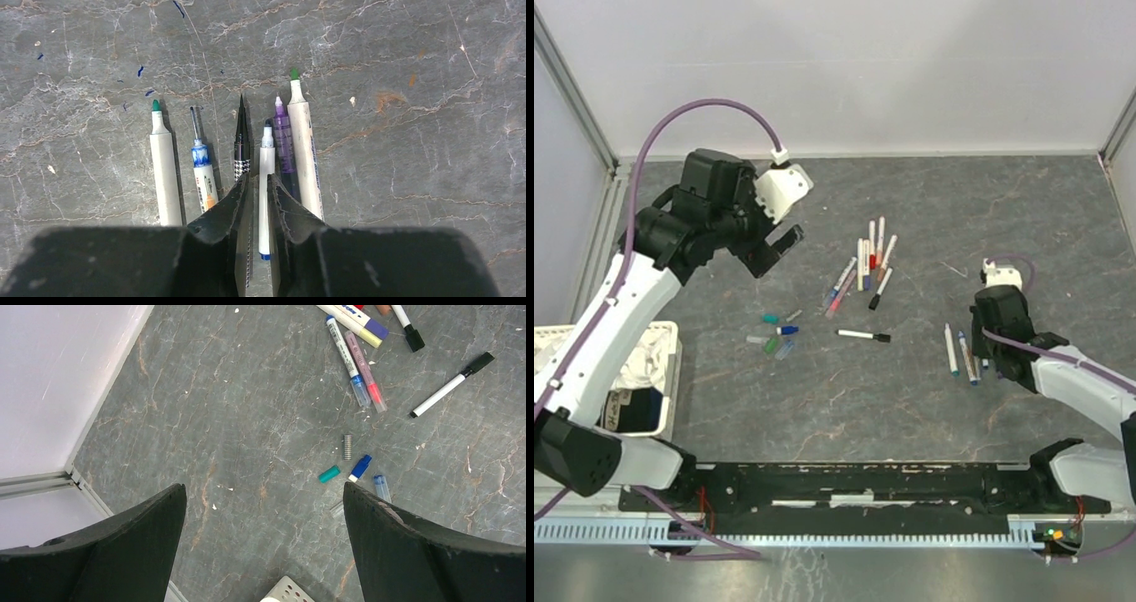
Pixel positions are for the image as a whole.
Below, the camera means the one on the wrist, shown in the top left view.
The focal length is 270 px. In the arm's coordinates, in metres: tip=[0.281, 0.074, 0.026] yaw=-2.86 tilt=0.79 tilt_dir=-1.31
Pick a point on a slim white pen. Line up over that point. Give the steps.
Slim white pen: pixel (267, 166)
Going straight down, the gripper lands at: (258, 174)
Gap right in the image ~ 0.006 m
Gap up in the image ~ 0.005 m
Image right, in the arm's axes = (cos(yaw), sin(yaw)) = (cos(-2.86), sin(-2.86)) = (-0.961, -0.278)
Image up, in the arm's axes = (-sin(yaw), cos(yaw)) = (0.278, -0.961)
Move = gap right * image right + gap up * image up = 0.006 * (-0.961, -0.278) + 0.005 * (0.278, -0.961) = (-0.004, -0.006) m
Target = tip + move = (0.281, 0.074) + (-0.004, -0.006) = (0.277, 0.068) m
Length of the move = sqrt((-0.004)**2 + (-0.006)**2) = 0.007 m
Lined up before the move (within 0.02 m)? 0.007 < 0.02, so yes
